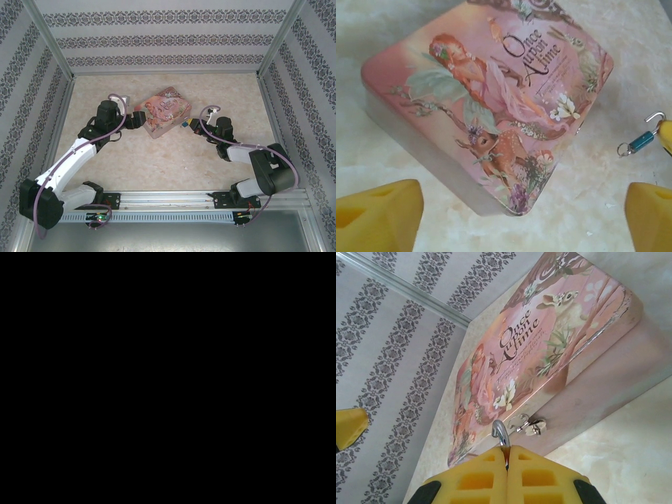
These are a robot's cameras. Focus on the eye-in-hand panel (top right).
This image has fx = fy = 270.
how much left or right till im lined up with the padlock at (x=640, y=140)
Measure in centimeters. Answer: Right: 12.3 cm
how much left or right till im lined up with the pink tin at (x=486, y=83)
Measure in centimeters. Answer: Left: 3.5 cm
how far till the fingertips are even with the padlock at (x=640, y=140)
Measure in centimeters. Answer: 16.1 cm
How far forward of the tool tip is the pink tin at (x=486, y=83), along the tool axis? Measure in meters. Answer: 0.159 m
